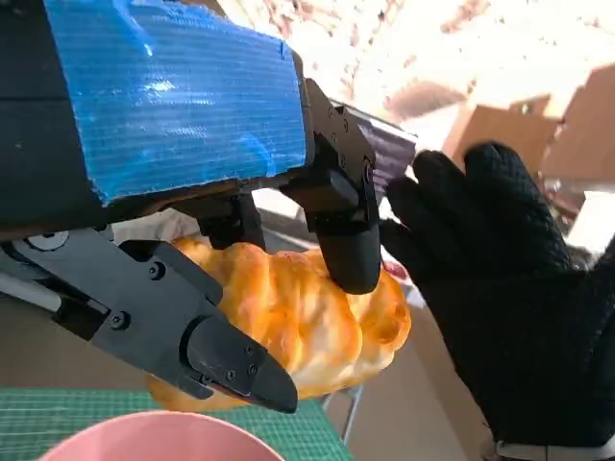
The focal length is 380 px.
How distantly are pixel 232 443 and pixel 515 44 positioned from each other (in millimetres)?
4739

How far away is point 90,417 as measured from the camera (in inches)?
15.24

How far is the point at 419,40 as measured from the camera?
4.63 metres

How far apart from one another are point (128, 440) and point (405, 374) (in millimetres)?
2264

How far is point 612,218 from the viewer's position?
7.859 ft

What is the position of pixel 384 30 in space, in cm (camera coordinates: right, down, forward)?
(98.4, -254.2, 468.9)

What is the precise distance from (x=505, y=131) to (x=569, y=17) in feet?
3.37

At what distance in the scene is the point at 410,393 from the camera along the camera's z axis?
210.1 centimetres

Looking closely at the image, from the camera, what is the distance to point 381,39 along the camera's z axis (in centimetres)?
481.5

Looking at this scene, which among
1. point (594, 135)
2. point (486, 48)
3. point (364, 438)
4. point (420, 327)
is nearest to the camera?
point (364, 438)

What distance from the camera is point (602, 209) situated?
2487 millimetres

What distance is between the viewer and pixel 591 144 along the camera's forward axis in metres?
2.44

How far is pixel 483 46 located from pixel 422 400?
3.94m

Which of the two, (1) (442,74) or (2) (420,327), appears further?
(1) (442,74)

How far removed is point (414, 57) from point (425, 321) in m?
3.44

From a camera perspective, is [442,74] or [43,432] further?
[442,74]

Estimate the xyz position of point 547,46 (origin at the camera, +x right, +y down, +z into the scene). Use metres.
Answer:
(2.369, -1.834, 3.667)

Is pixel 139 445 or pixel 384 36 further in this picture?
pixel 384 36

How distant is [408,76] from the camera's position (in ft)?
16.33

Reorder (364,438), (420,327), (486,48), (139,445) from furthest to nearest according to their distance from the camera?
(486,48)
(420,327)
(364,438)
(139,445)

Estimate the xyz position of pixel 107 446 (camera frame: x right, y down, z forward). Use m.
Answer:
(-0.143, 0.153, 0.268)

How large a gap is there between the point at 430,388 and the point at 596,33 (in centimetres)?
331.3

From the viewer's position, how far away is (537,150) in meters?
3.17
